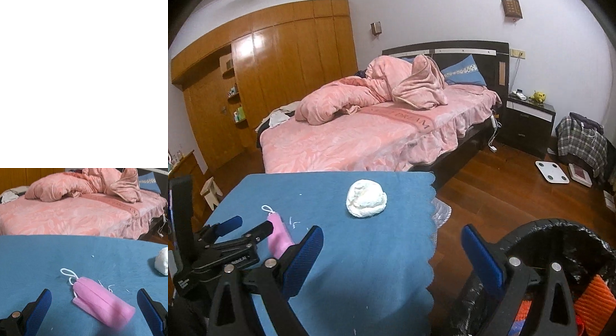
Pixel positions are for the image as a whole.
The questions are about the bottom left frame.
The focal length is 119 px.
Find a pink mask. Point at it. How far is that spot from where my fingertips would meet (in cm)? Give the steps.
Where the fingertips would meet: at (94, 290), depth ≈ 13.1 cm
Pink mask: at (103, 304), depth ≈ 14.3 cm
Forward = object depth − fingertip depth = 14.3 − 13.1 = 1.2 cm
Right of the fingertips ≈ 1.1 cm
Down from the fingertips ≈ 2.1 cm
Distance = √(forward² + right² + down²) = √(1.2² + 1.1² + 2.1²) = 2.7 cm
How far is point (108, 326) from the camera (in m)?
0.139
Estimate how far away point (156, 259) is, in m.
0.217
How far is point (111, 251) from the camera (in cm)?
25.7
